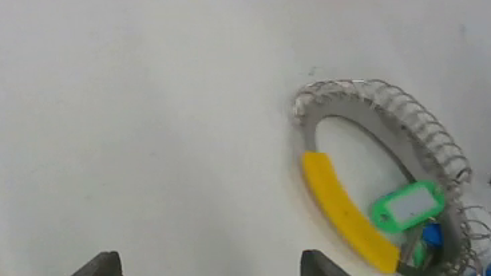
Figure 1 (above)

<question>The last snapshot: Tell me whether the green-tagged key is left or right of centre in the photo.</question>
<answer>Right.</answer>
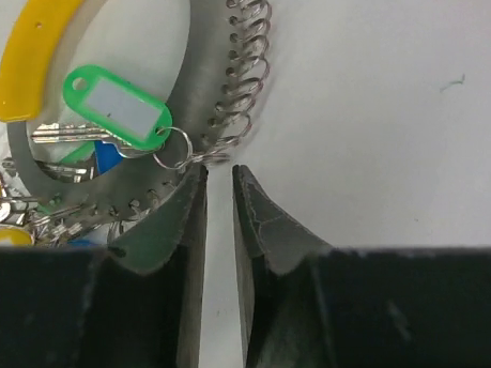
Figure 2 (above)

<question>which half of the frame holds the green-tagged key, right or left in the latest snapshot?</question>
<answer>Left.</answer>
